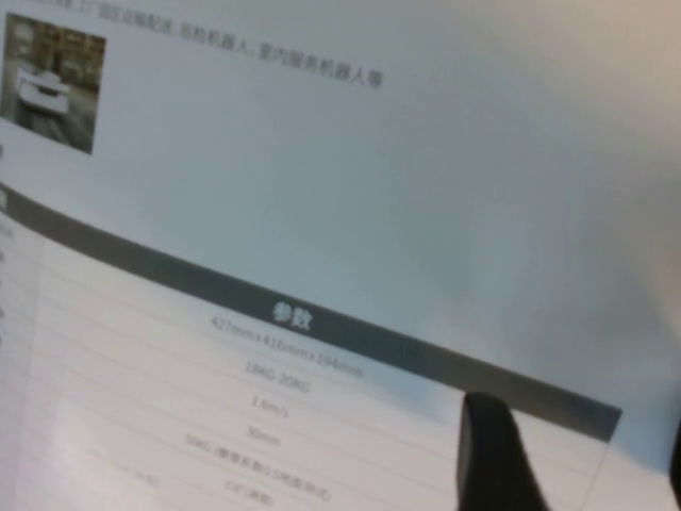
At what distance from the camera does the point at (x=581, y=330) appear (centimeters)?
It's 12.7 cm away.
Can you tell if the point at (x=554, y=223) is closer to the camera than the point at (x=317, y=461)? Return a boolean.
True
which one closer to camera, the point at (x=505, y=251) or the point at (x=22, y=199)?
The point at (x=505, y=251) is the nearer one.
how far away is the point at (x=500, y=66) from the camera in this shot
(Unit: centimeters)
Close to 12.5 cm.
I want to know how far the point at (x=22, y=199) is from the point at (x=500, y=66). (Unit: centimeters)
approx 12.8 cm
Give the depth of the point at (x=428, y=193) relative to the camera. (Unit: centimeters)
13.4 cm.
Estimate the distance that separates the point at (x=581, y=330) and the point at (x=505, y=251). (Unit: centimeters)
2.1 cm or so.
